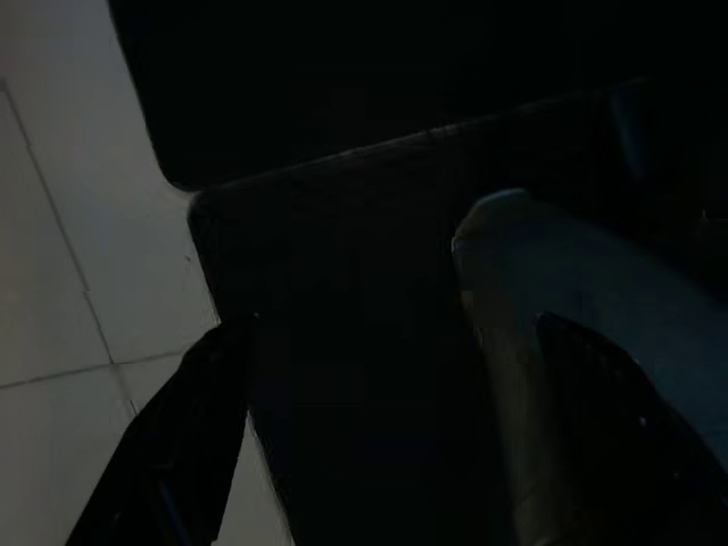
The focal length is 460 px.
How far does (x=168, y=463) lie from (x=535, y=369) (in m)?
0.086

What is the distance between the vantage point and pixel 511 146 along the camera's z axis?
51.6 cm

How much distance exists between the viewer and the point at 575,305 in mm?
124

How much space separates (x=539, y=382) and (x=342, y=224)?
0.471m

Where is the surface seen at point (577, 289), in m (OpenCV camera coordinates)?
(0.059, 0.004, 0.126)

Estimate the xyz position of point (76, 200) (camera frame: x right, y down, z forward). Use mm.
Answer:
(-414, -105, 649)

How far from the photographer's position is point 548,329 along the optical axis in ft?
0.344

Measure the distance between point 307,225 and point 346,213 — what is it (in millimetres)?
53

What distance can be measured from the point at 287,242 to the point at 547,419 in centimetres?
50.8

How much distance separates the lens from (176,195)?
61.6 centimetres

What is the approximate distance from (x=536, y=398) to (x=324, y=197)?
0.476 meters

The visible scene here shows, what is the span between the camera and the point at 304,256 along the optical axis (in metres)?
0.587

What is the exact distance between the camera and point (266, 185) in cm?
57.0

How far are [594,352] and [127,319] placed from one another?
737mm

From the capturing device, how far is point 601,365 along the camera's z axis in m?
0.086

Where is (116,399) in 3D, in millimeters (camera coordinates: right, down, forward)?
(-405, 206, 739)

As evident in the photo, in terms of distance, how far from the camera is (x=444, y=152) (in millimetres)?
528

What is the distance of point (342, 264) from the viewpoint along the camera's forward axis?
58.0cm
